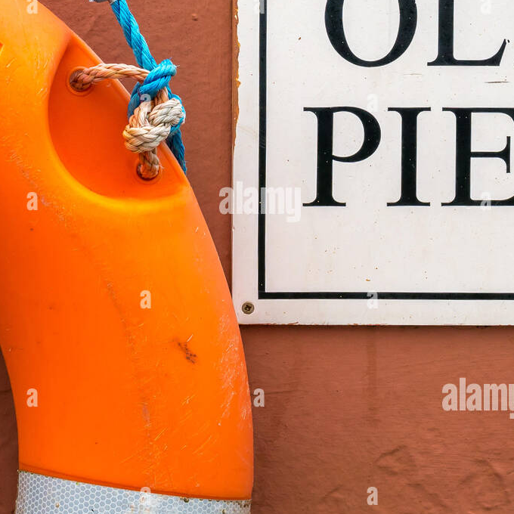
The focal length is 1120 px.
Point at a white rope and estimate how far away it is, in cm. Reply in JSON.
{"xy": [142, 116], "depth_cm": 68.5}
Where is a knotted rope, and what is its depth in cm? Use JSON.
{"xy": [151, 77], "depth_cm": 68.3}
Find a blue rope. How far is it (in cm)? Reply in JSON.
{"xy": [154, 74], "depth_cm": 68.2}
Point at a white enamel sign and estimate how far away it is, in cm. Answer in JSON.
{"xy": [469, 86], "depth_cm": 78.9}
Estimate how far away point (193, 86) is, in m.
0.79
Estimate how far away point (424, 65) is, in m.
0.79
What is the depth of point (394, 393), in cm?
79.5
